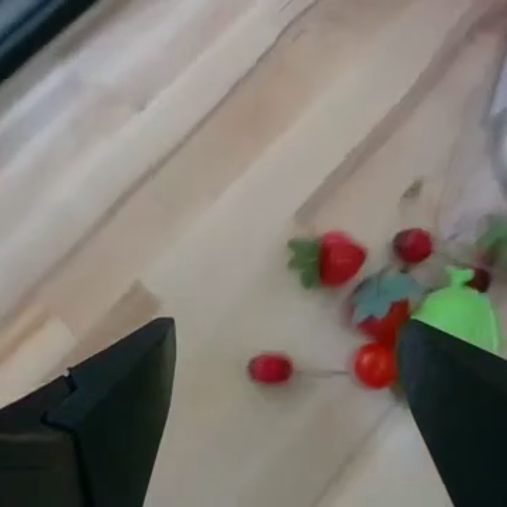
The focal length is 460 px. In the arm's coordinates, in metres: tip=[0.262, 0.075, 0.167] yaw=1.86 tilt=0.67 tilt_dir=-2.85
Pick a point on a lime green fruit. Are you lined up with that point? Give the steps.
Lime green fruit: at (461, 316)
Where the gripper would land, going straight down: (267, 380)
Gap right in the image ≈ 0.101 m
Gap up in the image ≈ 0.030 m
Image right, in the arm's axes = (cos(yaw), sin(yaw)) = (cos(1.86), sin(1.86)) = (-0.285, 0.958)
Image up, in the arm's axes = (-sin(yaw), cos(yaw)) = (-0.958, -0.285)
Move = gap right × image right + gap up × image up = 0.101 × (-0.285, 0.958) + 0.030 × (-0.958, -0.285) = (-0.058, 0.088) m
Goal = tip + move = (0.262, 0.075) + (-0.058, 0.088) = (0.204, 0.163) m
Distance to move = √((-0.058)² + 0.088²) = 0.105 m
Lined up (within 0.02 m)? 0.105 ≥ 0.02, so no
